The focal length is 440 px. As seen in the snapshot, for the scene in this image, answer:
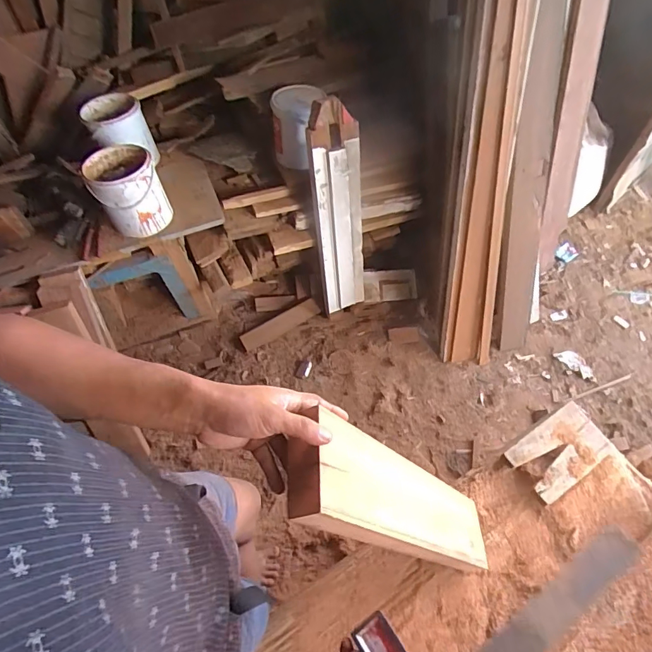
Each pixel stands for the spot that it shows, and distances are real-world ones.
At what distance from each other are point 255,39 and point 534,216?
1192mm

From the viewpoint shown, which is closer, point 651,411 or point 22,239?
point 22,239

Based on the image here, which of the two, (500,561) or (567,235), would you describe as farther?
(567,235)

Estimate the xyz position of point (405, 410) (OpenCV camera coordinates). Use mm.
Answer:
(285, 305, 1572)

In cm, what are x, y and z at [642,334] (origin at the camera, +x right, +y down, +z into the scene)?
(124.9, 3.4, 173.0)

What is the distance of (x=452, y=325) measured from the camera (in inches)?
64.29

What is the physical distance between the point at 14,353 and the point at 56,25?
1864mm

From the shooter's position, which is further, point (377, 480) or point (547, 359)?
point (547, 359)

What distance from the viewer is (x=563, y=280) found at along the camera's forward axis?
186.3cm

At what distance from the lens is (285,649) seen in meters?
0.687

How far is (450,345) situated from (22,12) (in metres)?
2.024

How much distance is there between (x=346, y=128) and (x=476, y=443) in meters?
1.084

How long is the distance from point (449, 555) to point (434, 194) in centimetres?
123.0

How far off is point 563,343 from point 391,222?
82.5 centimetres

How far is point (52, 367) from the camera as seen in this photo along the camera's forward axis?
42.2 cm

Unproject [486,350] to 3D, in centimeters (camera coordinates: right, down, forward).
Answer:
(60.8, 9.2, 165.7)

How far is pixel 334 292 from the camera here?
5.318 feet

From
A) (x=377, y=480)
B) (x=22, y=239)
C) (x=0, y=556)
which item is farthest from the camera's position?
(x=22, y=239)

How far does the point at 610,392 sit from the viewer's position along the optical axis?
159.9 centimetres

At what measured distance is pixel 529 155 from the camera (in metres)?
1.301

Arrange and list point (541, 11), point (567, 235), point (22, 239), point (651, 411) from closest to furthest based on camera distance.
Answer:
point (541, 11) < point (22, 239) < point (651, 411) < point (567, 235)

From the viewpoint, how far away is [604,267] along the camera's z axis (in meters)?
1.915

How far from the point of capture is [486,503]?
83.6 cm
